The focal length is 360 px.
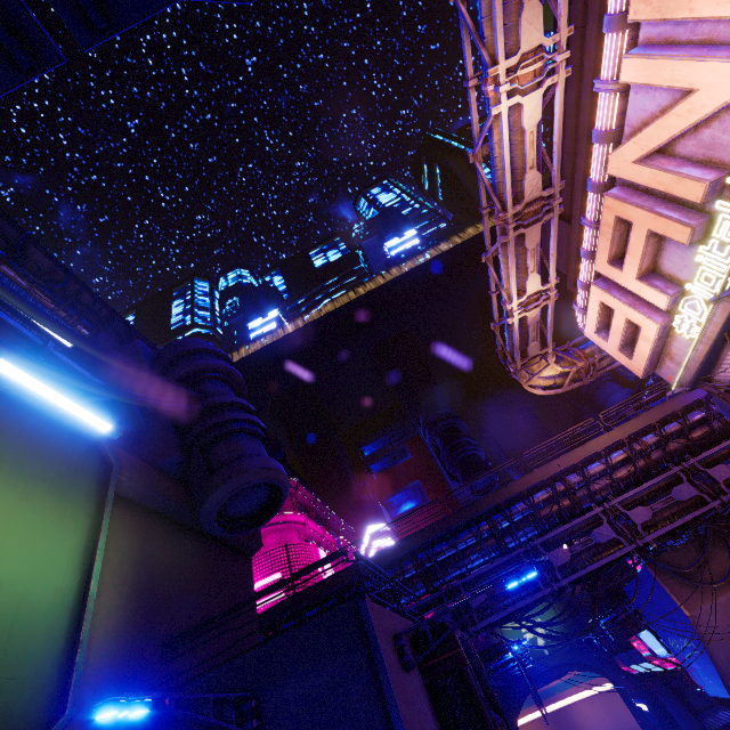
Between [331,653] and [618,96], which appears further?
[618,96]

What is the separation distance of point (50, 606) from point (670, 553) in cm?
2836

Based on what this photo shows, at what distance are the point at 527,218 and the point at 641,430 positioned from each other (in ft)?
47.7

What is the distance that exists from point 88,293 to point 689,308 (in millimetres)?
41714

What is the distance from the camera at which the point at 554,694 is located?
58969mm

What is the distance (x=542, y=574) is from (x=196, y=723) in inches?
791

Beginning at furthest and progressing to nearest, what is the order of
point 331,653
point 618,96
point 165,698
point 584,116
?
point 584,116, point 618,96, point 331,653, point 165,698

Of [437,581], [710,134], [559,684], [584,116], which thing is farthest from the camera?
[559,684]

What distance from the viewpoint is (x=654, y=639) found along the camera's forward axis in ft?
82.6

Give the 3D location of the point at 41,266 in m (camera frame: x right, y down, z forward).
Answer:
(-26.91, -8.21, 30.38)

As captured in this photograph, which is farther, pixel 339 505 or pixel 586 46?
pixel 339 505

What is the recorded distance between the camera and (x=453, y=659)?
826cm

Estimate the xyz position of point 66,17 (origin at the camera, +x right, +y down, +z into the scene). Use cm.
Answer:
(-234, -272, 286)

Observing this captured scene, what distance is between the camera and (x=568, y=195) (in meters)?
19.9

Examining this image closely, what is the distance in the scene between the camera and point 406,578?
70.2 feet

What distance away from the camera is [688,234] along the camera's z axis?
35.7 feet

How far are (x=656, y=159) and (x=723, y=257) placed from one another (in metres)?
3.56

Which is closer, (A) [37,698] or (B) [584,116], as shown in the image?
(A) [37,698]

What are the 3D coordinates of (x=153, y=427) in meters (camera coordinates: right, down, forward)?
(-6.72, 1.97, 11.59)

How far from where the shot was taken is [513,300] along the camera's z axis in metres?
18.3

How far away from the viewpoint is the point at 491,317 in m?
77.3

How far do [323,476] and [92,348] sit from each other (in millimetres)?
70372

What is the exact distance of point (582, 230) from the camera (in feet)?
64.8
